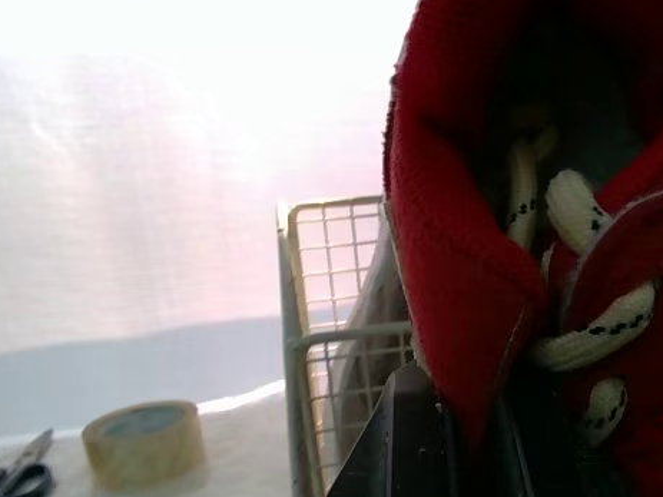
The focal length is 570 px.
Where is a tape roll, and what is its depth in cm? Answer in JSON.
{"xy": [139, 446], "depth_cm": 50.3}
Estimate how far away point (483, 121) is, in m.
0.087
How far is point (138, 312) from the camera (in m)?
0.744
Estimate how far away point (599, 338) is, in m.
0.074
